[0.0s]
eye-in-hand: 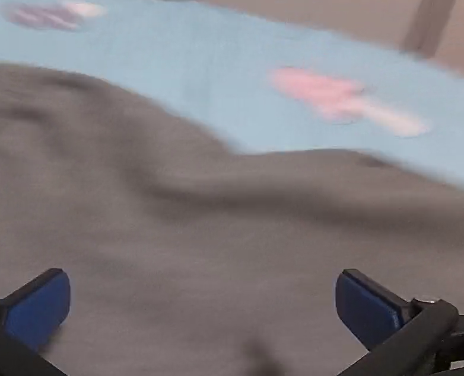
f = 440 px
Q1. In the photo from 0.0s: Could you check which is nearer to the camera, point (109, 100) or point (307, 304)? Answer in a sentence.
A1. Point (307, 304) is closer to the camera.

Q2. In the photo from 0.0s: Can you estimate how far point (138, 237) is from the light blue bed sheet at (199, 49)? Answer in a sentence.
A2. It's about 9.8in.

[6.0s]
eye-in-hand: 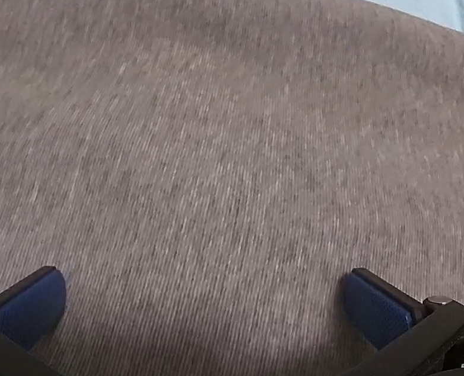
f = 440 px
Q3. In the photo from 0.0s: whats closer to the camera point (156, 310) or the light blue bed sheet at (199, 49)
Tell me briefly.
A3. point (156, 310)

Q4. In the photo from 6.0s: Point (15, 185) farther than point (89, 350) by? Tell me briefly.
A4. Just about 1.2in.

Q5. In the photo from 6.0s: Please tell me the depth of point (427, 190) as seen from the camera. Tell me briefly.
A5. Roughly 7.7in from the viewpoint.

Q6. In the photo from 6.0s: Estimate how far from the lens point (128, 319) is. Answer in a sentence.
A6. Point (128, 319) sits about 5.8in away.

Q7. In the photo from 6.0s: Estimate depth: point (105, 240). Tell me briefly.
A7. Depth: 6.3in.

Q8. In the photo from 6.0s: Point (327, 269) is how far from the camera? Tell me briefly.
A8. 6.5in, roughly.

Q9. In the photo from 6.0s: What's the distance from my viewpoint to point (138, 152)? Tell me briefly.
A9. Roughly 7.1in from the viewpoint.

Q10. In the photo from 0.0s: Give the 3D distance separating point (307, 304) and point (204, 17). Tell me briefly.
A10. About 14.5in apart.

